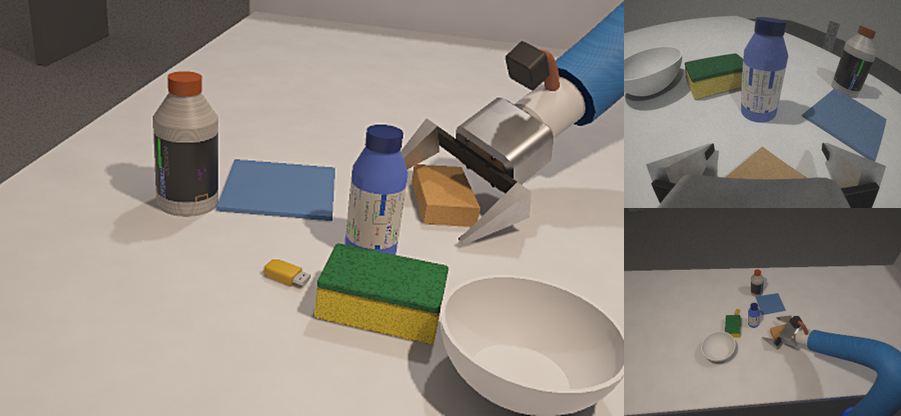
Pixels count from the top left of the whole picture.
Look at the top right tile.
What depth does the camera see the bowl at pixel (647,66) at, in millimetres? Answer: 246
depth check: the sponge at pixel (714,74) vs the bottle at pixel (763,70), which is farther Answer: sponge
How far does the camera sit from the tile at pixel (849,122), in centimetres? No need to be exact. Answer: 20
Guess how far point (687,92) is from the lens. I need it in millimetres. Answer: 228
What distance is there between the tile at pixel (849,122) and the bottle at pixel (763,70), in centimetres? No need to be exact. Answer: 14
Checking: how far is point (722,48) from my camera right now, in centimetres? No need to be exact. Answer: 38
